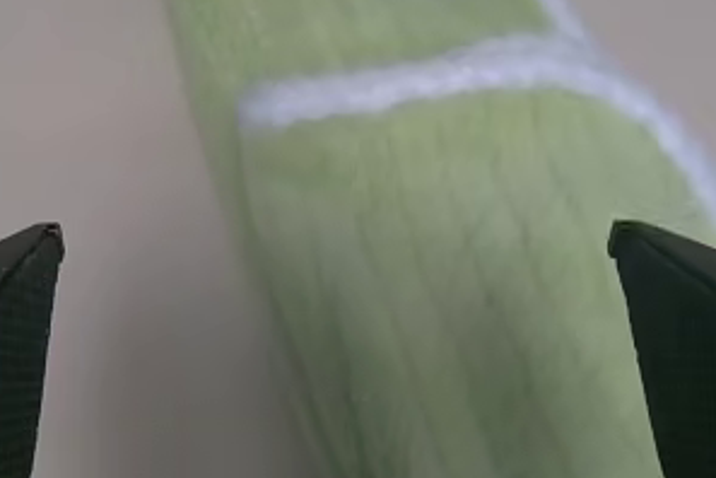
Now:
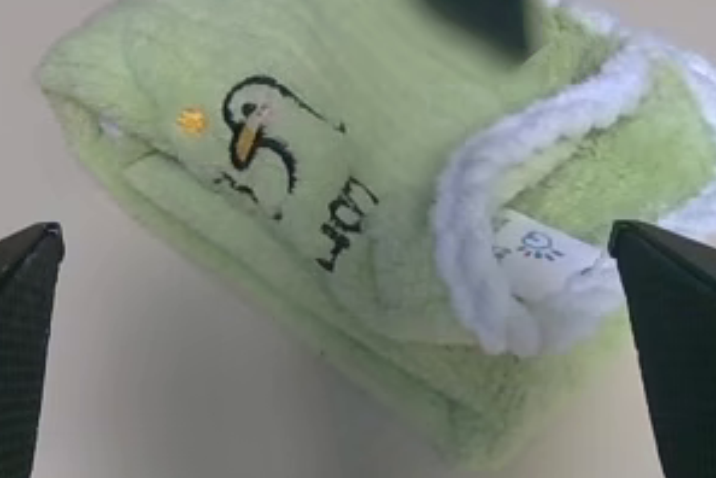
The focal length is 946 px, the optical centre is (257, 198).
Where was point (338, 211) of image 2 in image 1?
moved
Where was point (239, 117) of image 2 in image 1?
moved
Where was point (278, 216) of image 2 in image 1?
moved
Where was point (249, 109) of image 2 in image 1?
moved
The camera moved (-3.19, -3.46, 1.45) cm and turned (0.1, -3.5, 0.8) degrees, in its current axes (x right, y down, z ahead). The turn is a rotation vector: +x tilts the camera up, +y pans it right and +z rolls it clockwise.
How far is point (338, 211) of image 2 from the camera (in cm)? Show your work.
In image 1: it moved, so can't triangulate
Depth by eye ~ 25.4 cm
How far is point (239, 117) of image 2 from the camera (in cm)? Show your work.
In image 1: it moved, so can't triangulate
Depth by eye ~ 27.1 cm
